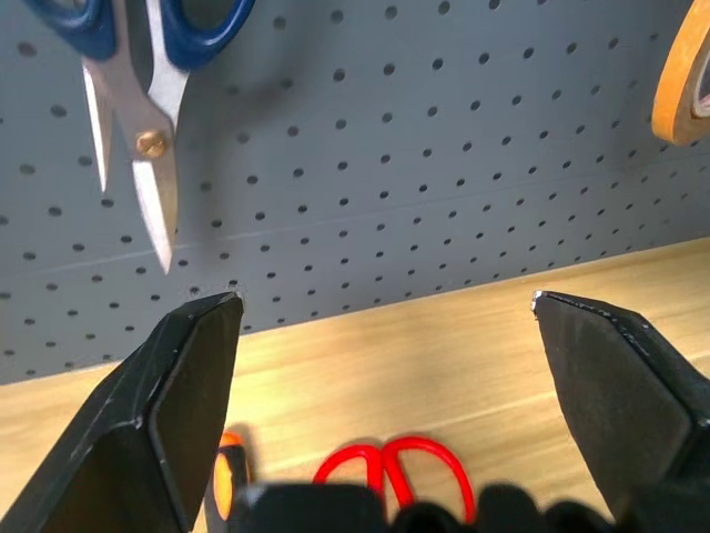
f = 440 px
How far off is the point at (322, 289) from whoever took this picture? It's 29.7 cm away.
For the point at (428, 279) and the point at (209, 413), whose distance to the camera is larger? Looks like the point at (428, 279).
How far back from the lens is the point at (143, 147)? 16.7 cm.
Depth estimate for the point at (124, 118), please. I'd estimate 15.9 cm.
